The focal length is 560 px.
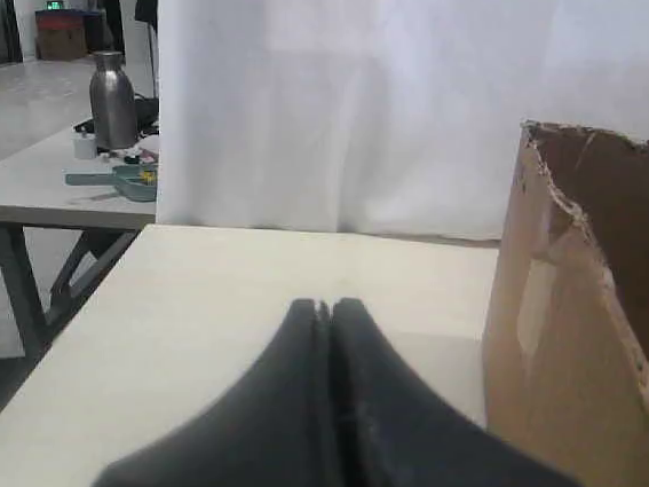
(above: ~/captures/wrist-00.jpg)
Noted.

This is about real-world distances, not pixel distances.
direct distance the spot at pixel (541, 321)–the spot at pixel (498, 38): 17.5 in
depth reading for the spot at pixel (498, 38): 25.0 in
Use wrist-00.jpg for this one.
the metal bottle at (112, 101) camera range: 42.9 in
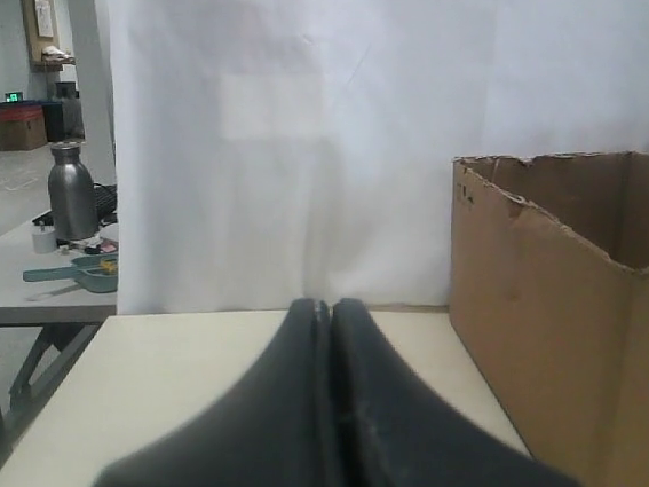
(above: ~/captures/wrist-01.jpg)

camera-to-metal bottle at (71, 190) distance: 43.4 in
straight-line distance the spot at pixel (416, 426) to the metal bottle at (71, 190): 45.4 in
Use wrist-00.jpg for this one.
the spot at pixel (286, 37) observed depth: 25.4 in
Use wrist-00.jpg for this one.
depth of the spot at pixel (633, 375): 7.1 in
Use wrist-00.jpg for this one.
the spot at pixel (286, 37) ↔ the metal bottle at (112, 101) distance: 22.7 in
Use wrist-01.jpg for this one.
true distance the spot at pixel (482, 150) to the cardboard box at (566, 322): 13.6 in
